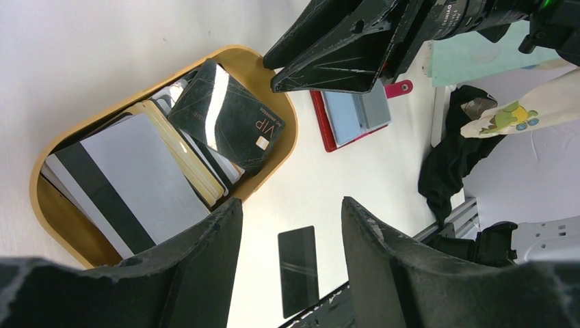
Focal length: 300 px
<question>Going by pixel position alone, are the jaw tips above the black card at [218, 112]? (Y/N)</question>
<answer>N.</answer>
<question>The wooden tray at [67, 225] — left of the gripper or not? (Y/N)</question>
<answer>Y.</answer>
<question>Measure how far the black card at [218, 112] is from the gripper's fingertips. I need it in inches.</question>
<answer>About 4.1 inches.</answer>
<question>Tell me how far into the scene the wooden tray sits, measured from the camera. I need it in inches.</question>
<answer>About 6.1 inches.</answer>
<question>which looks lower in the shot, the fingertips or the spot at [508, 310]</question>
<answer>The spot at [508, 310].</answer>
